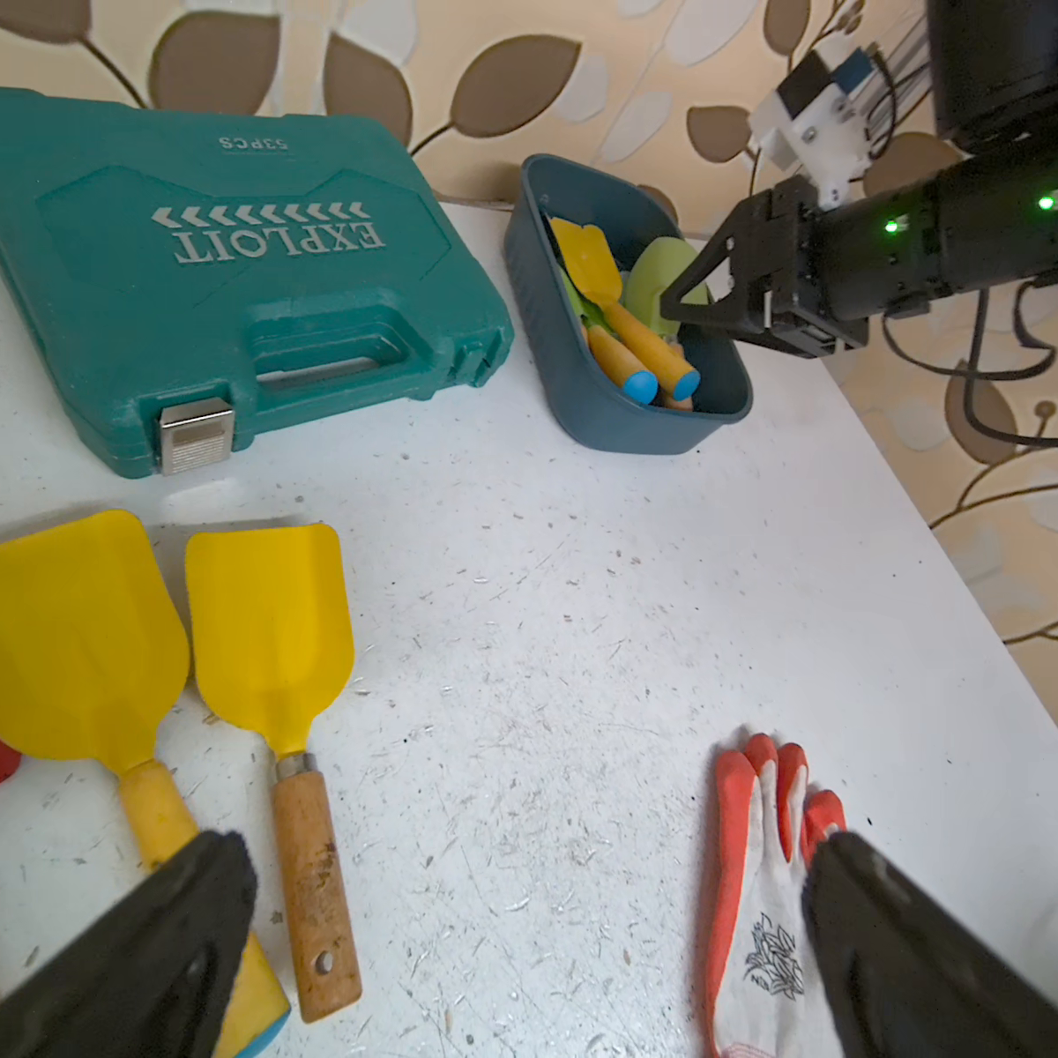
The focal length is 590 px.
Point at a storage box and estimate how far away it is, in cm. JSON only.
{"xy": [246, 280], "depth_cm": 30.3}
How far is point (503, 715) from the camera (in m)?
0.32
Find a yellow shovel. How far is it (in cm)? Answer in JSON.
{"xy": [52, 611], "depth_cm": 24.0}
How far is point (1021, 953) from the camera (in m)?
0.41
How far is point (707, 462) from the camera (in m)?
0.51
